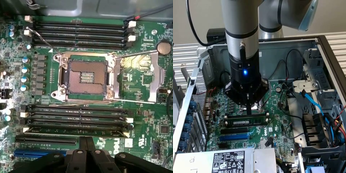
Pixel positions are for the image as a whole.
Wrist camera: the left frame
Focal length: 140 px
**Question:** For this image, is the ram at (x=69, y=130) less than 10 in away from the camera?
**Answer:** yes

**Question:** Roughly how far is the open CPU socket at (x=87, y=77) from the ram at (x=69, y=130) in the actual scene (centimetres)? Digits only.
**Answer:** 8.2

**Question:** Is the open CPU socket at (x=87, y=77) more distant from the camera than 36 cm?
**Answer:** no

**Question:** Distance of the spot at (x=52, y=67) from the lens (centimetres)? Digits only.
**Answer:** 21.1

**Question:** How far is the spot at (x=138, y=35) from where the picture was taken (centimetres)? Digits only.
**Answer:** 22.3

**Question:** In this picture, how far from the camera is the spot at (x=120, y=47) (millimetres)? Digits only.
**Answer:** 215

